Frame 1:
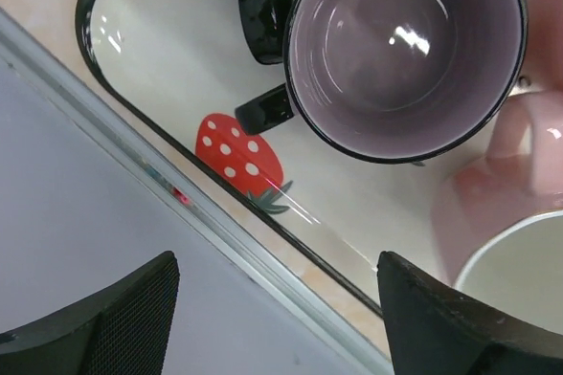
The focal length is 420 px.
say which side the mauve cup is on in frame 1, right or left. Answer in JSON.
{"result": "right"}
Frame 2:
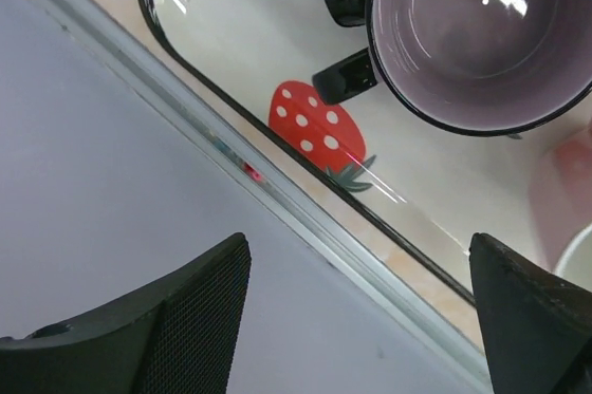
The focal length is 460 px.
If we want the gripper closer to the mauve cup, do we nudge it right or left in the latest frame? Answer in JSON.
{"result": "right"}
